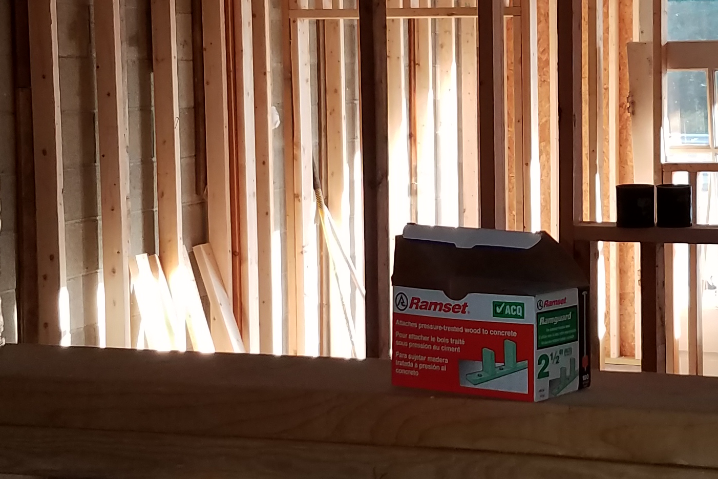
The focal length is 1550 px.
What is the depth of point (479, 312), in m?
1.105
